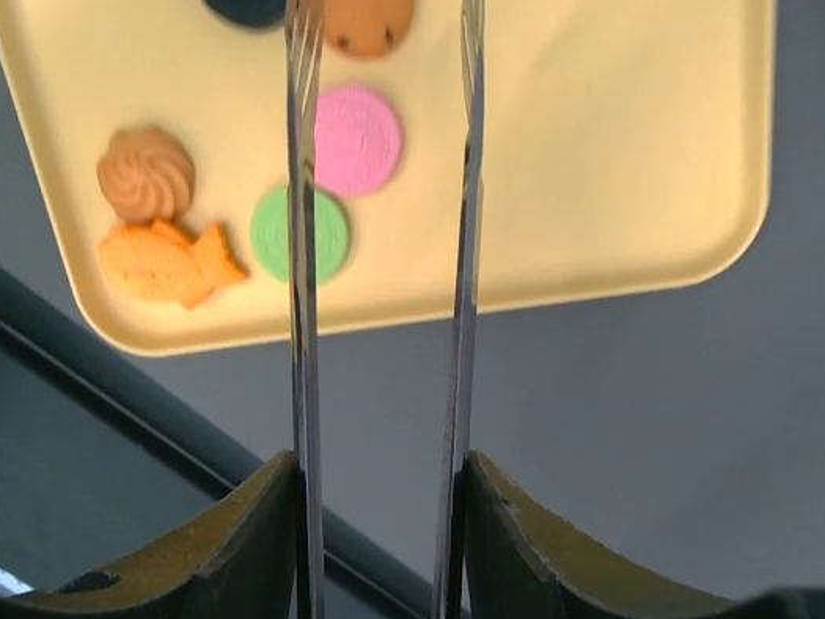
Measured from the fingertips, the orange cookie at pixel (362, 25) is 187 millimetres away.
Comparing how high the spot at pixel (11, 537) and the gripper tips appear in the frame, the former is lower.
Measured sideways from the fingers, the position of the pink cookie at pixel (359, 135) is 11 millimetres left.
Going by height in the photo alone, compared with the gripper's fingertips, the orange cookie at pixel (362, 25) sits higher.
